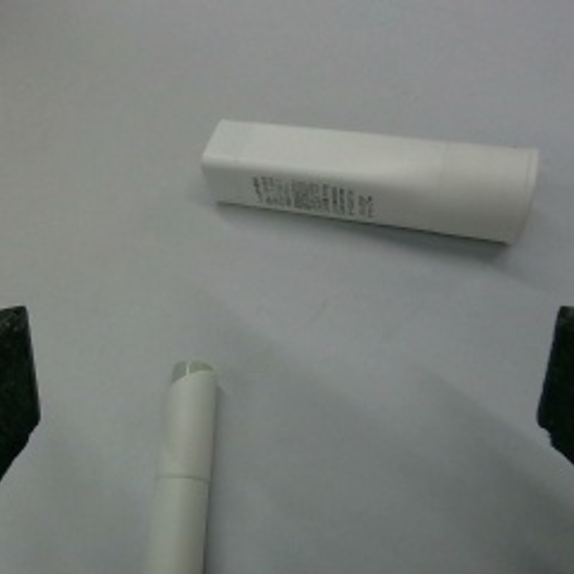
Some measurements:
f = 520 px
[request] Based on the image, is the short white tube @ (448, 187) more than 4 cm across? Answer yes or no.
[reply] No.
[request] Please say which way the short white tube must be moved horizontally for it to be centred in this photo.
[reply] left
